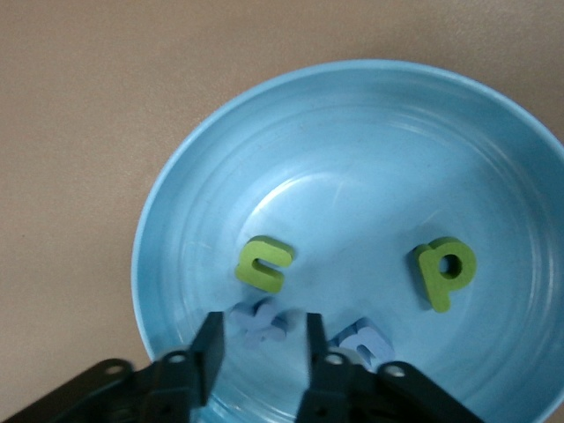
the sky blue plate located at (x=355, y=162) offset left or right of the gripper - Right: 4 centimetres
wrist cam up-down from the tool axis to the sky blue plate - Up: 9 centimetres
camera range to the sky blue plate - 15 centimetres
